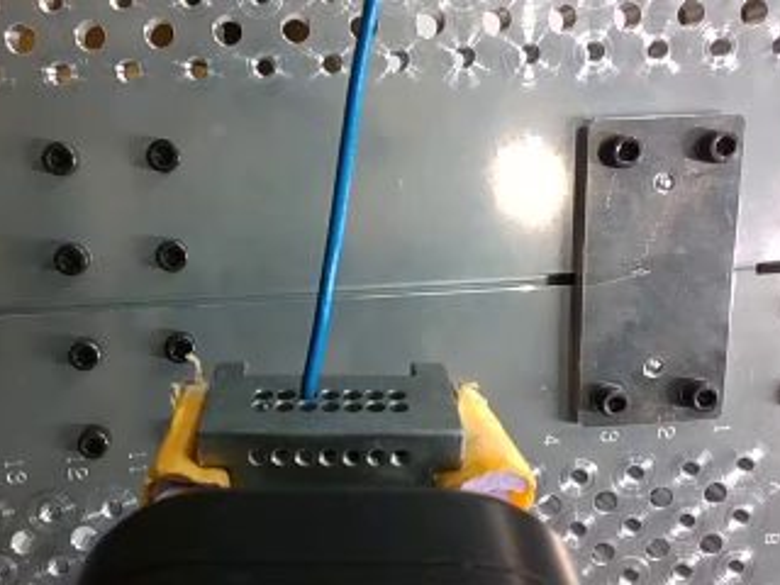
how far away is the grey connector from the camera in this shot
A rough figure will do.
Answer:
approx. 11 cm
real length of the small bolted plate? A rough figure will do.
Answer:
approx. 10 cm
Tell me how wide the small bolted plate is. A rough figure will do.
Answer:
approx. 5 cm
